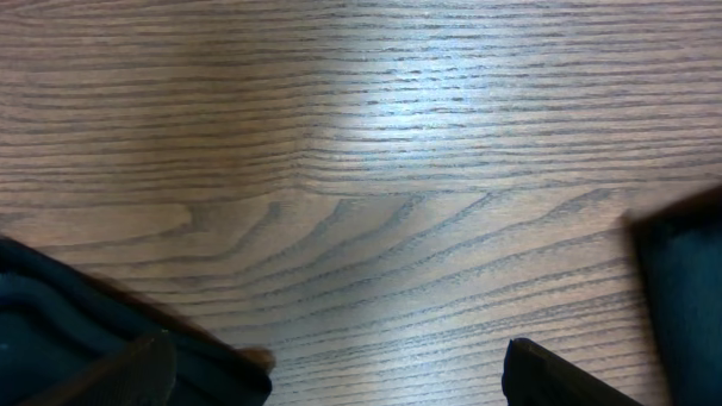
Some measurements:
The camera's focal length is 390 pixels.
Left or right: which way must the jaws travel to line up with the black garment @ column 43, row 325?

Left.

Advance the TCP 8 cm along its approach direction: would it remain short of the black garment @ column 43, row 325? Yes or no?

No.

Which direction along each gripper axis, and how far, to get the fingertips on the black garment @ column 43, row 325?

Left: 13.2 cm, down: 4.7 cm and forward: 6.0 cm.

